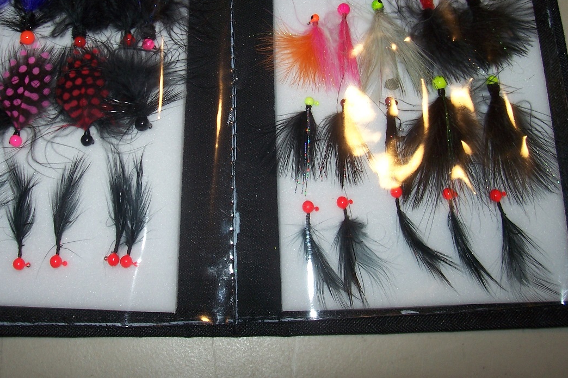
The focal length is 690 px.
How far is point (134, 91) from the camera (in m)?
0.327
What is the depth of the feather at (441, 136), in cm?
32.6
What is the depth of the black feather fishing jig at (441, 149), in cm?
32.6
